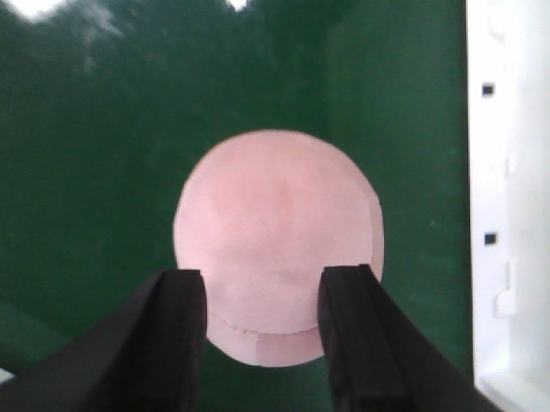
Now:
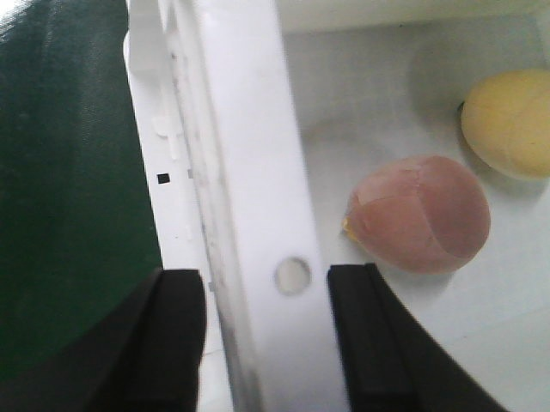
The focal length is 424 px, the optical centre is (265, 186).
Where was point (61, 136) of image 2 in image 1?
[368, 18]
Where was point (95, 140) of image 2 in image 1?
[410, 27]
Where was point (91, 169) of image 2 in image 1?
[400, 66]
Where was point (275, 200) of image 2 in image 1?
out of view
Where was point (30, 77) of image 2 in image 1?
out of view
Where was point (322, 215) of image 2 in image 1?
out of view
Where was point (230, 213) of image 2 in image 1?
out of view
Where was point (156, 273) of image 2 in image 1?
on the gripper
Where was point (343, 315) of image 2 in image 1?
on the gripper
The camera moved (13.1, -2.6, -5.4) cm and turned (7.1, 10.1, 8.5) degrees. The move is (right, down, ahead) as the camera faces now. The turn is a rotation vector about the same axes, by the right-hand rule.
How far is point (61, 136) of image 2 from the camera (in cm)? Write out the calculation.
Match in image 1: (368, 18)
Lens distortion: small
Without the rotation = (368, 18) rotated by (-7.1, -10.1, -8.5) degrees = (269, 72)
Parallax in x = 269 - 61 = 208 px
Pixels from centre = 269 - 265 = 4 px
Depth = (focal length × move right - pixels from centre × move ahead) / parallax = (424 × 13.1 - 4 × (-5.4)) / 208 = (5554.4 - (-21.6)) / 208 = 5576 / 208 = 26.8 cm
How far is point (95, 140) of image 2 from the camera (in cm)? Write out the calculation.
Match in image 1: (410, 27)
Lens distortion: small
Without the rotation = (410, 27) rotated by (-7.1, -10.1, -8.5) degrees = (308, 77)
Parallax in x = 308 - 95 = 213 px
Pixels from centre = 308 - 265 = 43 px
Depth = (focal length × move right - pixels from centre × move ahead) / parallax = (424 × 13.1 - 43 × (-5.4)) / 213 = (5554.4 - (-232.2)) / 213 = 5786.6 / 213 = 27.2 cm
